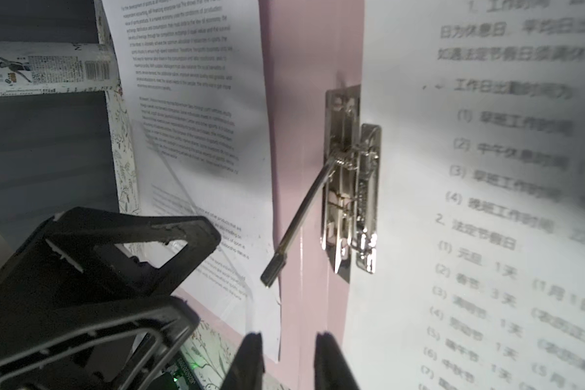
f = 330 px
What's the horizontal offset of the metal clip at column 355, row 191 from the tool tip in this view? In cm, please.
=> I need to move sideways to line up with the metal clip at column 355, row 191, and the move is 3.3 centimetres right.
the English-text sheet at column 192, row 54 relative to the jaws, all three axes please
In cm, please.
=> To touch the English-text sheet at column 192, row 54, the robot must shift its gripper 7.0 centimetres left, 4.3 centimetres up and 19.8 centimetres forward.
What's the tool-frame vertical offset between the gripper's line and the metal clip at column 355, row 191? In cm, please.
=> According to the wrist camera, the metal clip at column 355, row 191 sits relative to the claw's center line at 0.6 centimetres up.
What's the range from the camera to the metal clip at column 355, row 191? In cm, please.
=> As far as I can tell, the metal clip at column 355, row 191 is 15.7 centimetres from the camera.
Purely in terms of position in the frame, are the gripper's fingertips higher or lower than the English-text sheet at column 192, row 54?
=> The gripper's fingertips are lower in the frame.
